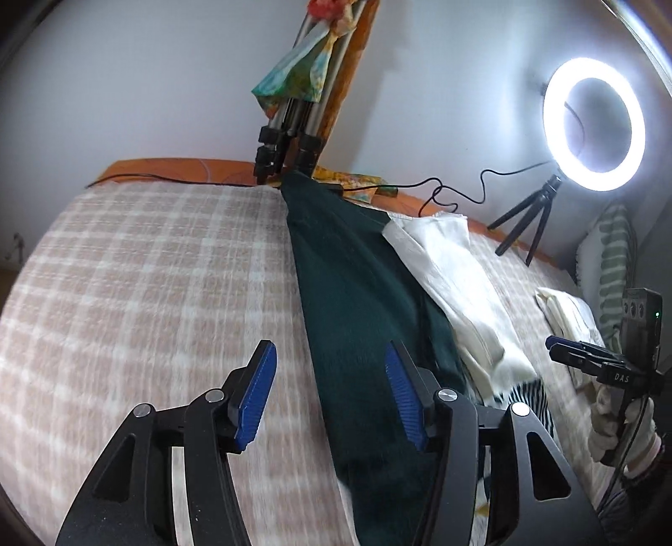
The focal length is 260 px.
<question>What depth does the camera see pixel (320, 271) at, in millimetres? Reply in plain English.</question>
<answer>Roughly 202 millimetres from the viewpoint.</answer>
<question>What is the direct line distance between pixel (250, 355) and the checked bed cover at (147, 285), in millimetres? Reply in plain English.</question>
<answer>Roughly 95 millimetres.</answer>
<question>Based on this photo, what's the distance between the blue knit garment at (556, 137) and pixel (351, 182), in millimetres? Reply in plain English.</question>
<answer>I don't see any blue knit garment in this image.</answer>
<question>Please tell me whether pixel (392, 290) or pixel (371, 423) is farther from the camera. Reply in plain English.</question>
<answer>That would be pixel (392, 290).</answer>
